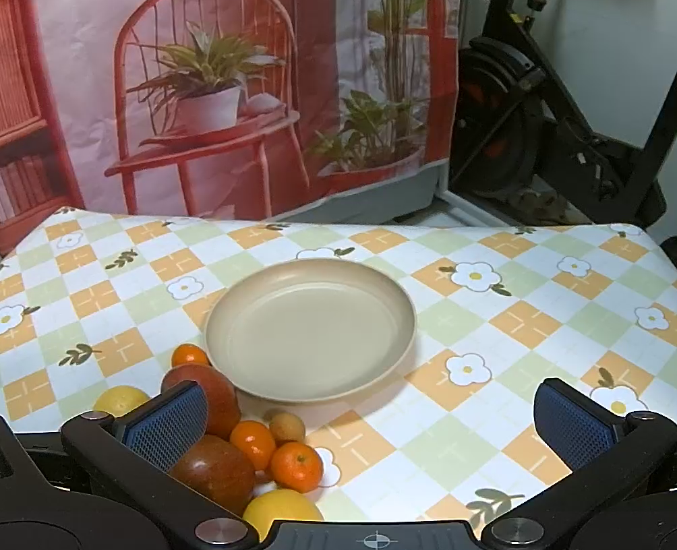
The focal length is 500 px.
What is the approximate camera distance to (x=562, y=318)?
0.478 meters

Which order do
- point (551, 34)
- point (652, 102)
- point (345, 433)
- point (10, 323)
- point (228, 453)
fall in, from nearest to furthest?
point (228, 453) < point (345, 433) < point (10, 323) < point (652, 102) < point (551, 34)

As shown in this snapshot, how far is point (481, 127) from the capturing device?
1419 millimetres

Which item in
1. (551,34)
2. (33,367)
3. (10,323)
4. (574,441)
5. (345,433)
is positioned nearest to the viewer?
(574,441)

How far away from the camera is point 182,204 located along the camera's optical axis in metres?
1.085

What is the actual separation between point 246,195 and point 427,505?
951 millimetres

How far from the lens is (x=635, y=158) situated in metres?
1.047

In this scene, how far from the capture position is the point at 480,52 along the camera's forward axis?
1.315 meters

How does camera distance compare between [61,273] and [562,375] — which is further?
[61,273]

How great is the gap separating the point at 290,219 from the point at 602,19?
1.090m

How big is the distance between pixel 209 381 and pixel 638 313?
1.416 ft

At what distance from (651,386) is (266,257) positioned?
1.464ft

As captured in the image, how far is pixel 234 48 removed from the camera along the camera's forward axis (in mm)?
970

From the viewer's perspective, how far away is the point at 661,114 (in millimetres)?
947

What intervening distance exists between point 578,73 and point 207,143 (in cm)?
113.0

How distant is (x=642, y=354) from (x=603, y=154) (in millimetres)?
796

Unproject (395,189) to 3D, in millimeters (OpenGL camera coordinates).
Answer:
(163, 248, -1434)

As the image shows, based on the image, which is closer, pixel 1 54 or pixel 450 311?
pixel 450 311

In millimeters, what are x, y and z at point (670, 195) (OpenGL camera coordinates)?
(990, 235, -1258)

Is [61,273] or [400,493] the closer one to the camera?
[400,493]

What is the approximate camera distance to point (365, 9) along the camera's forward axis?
108.7 centimetres

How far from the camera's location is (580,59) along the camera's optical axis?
132.9cm

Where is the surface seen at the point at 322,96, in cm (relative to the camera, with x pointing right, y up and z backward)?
(-4.1, 42.6, -115.1)
